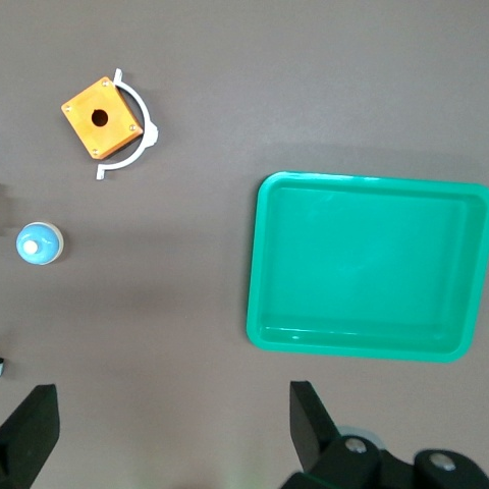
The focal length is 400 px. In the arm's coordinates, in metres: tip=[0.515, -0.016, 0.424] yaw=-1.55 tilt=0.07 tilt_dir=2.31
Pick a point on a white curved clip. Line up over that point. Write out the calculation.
White curved clip: pixel (151, 132)
Spot straight below the gripper: (205, 239)
Gap right in the picture ≈ -0.073 m
Gap up in the picture ≈ 0.154 m
Picture right, in the arm's axes = (cos(yaw), sin(yaw)) = (cos(-1.55), sin(-1.55)) = (0.021, -1.000)
Picture up, in the arm's axes = (-sin(yaw), cos(yaw)) = (1.000, 0.021)
Move = gap right × picture right + gap up × picture up = -0.073 × (0.021, -1.000) + 0.154 × (1.000, 0.021) = (0.152, 0.076) m
Goal = tip + move = (0.515, -0.016) + (0.152, 0.076) = (0.667, 0.060) m
Distance to move = √(0.152² + 0.076²) = 0.170 m
Lined up to begin with (within 0.02 m)? 0.170 ≥ 0.02, so no
